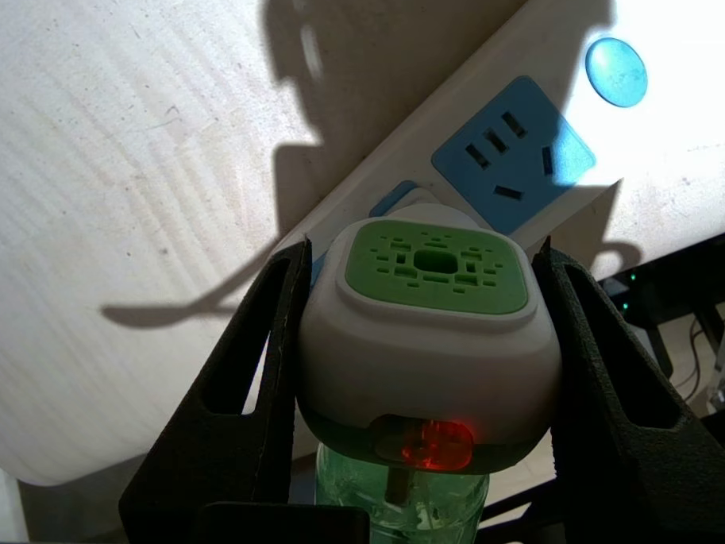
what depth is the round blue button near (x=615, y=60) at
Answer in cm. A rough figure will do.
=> It's about 13 centimetres away.
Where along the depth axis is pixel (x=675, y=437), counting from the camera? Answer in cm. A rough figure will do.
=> That's 7 centimetres.
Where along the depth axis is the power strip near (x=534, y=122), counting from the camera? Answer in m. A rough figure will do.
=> 0.14 metres.
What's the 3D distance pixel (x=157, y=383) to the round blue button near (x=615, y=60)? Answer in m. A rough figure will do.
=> Around 0.22 metres, point to point.
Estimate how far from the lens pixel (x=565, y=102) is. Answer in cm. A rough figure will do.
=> 13 centimetres.
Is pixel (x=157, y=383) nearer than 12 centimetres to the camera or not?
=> No
